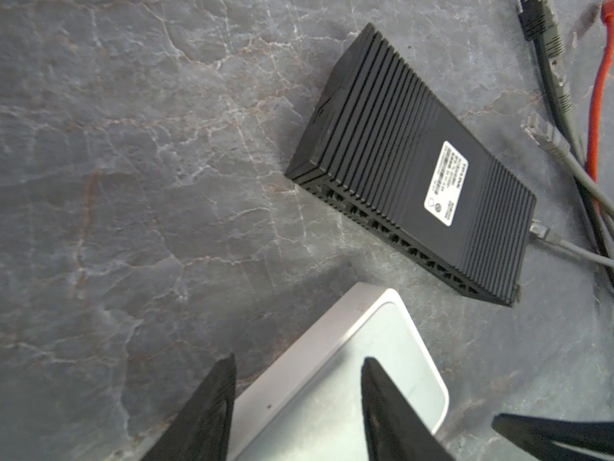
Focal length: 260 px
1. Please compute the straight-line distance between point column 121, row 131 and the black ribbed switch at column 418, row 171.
It comes to 12.4cm.
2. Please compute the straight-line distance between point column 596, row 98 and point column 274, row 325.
It comes to 33.0cm.
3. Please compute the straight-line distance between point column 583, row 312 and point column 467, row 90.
It comes to 21.8cm.
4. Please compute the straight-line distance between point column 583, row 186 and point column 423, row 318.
It comes to 19.7cm.
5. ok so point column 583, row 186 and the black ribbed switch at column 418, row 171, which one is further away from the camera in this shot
Point column 583, row 186 is further away.
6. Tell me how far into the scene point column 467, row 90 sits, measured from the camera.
18.3cm.
